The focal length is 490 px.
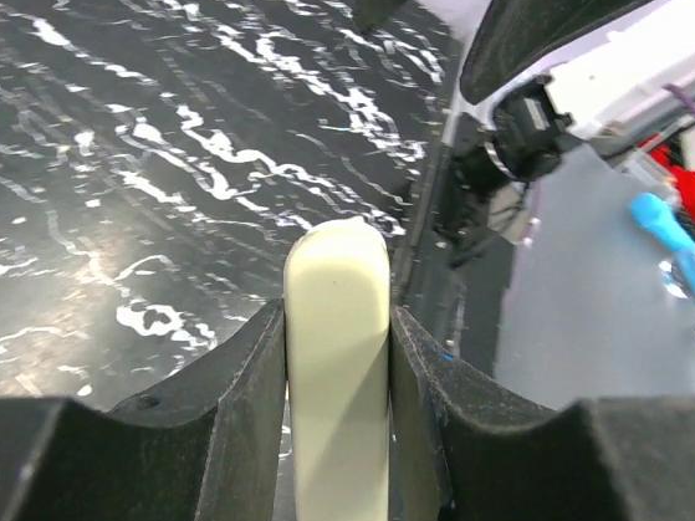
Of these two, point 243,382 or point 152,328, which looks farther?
point 152,328

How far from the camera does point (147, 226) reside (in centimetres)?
37.3

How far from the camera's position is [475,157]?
1.795ft

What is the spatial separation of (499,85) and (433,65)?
539 millimetres

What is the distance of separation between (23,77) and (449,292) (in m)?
0.42

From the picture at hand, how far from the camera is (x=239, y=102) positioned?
461mm

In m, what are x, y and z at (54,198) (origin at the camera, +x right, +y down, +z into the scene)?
(-0.212, -0.045, 0.347)

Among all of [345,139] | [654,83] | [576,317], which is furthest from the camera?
[576,317]

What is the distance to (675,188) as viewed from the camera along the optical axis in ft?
2.59

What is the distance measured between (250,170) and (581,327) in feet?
1.44

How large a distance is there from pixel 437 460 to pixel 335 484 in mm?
85

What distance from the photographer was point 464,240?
539 mm

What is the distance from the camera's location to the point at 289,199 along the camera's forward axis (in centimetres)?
44.8

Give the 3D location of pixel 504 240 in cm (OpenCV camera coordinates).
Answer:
(18.6, -2.4, 58.1)

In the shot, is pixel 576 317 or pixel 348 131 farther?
pixel 576 317

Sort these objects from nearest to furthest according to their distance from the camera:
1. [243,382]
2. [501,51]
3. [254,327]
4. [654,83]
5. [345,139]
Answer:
1. [243,382]
2. [254,327]
3. [501,51]
4. [654,83]
5. [345,139]

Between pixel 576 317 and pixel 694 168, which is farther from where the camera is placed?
pixel 694 168

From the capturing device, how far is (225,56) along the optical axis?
1.554ft

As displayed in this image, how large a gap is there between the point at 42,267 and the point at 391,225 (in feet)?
1.01

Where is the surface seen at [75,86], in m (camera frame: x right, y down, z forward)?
(-0.219, -0.140, 0.385)

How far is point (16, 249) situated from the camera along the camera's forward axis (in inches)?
12.74

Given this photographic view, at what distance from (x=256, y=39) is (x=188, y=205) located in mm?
217

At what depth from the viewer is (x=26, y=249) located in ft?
1.07
